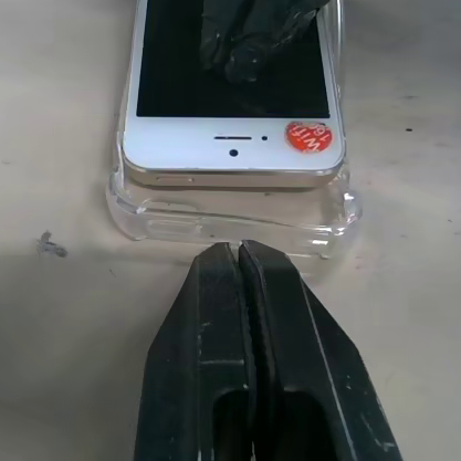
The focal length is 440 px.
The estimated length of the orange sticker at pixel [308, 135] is 1.1 centimetres.
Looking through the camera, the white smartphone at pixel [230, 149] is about 10.9 centimetres away.
